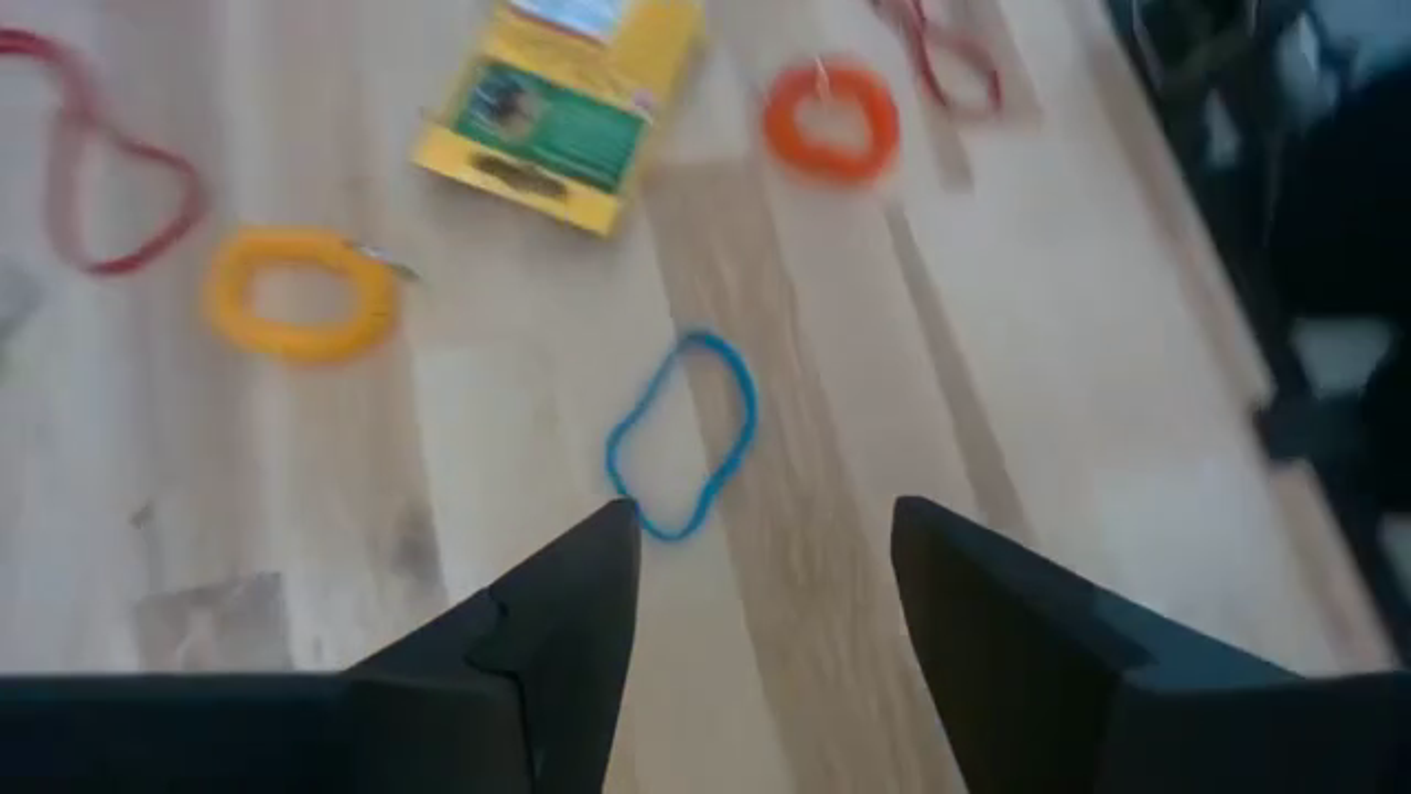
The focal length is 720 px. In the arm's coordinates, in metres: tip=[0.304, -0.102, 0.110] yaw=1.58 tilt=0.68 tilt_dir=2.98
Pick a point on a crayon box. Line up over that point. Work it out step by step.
Crayon box: at (561, 115)
Where the gripper would land: (691, 585)
Offset right in the picture ≈ -0.049 m
Offset up in the picture ≈ 0.156 m
Picture right, in the arm's axes = (cos(yaw), sin(yaw)) = (cos(1.58), sin(1.58)) = (-0.009, 1.000)
Picture up, in the arm's axes = (-sin(yaw), cos(yaw)) = (-1.000, -0.009)
Move = offset right · picture right + offset up · picture up = -0.049 · (-0.009, 1.000) + 0.156 · (-1.000, -0.009) = (-0.156, -0.050) m
Target = tip + move = (0.304, -0.102) + (-0.156, -0.050) = (0.148, -0.152) m
Distance to move = √((-0.156)² + (-0.050)²) = 0.164 m
Already lined up (within 0.02 m)? 0.164 ≥ 0.02, so no
